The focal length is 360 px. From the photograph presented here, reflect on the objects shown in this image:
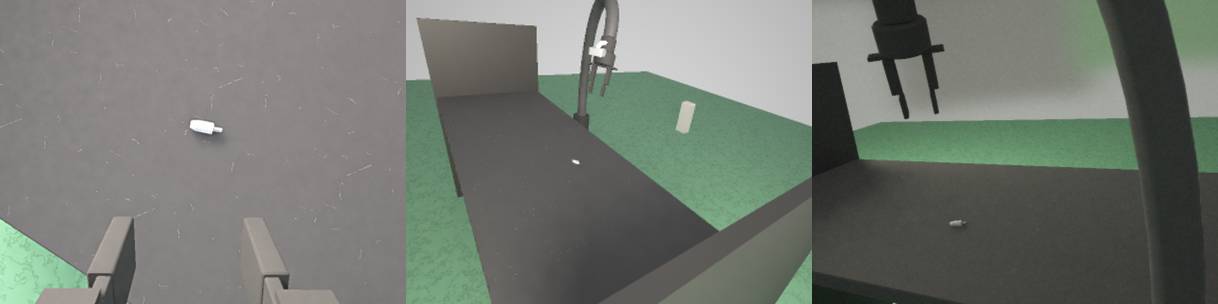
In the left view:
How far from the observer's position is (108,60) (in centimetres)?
40.0

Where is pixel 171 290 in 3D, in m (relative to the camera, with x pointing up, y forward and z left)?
(-0.153, 0.384, 0.036)

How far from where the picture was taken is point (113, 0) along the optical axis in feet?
1.330

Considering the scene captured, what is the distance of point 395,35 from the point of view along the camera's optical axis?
0.429 metres

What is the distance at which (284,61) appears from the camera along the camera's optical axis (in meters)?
0.416

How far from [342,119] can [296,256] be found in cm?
16.4

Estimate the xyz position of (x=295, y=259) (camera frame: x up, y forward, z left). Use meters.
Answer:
(-0.121, 0.398, -0.104)

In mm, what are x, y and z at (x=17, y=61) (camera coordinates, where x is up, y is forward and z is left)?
(99, 391, 204)

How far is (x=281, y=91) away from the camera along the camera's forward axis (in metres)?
0.413

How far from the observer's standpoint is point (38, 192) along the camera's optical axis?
38.1cm

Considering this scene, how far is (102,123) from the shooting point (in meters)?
0.393

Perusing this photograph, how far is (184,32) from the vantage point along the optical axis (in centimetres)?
40.9

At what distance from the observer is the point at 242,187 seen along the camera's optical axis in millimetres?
400
